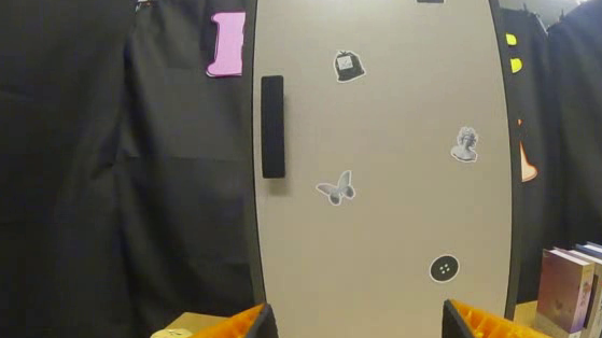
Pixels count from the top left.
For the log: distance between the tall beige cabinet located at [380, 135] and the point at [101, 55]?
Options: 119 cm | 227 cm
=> 119 cm
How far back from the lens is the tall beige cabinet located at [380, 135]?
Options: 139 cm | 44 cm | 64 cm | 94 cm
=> 44 cm
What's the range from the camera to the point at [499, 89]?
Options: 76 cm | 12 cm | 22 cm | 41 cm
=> 41 cm
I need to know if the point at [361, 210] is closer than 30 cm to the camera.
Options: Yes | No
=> No
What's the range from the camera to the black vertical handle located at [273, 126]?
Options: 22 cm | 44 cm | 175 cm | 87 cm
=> 44 cm
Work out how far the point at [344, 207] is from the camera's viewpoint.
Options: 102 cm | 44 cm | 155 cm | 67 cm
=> 44 cm
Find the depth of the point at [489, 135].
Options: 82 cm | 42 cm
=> 42 cm
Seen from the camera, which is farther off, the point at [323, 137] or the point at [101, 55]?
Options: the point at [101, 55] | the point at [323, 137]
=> the point at [101, 55]
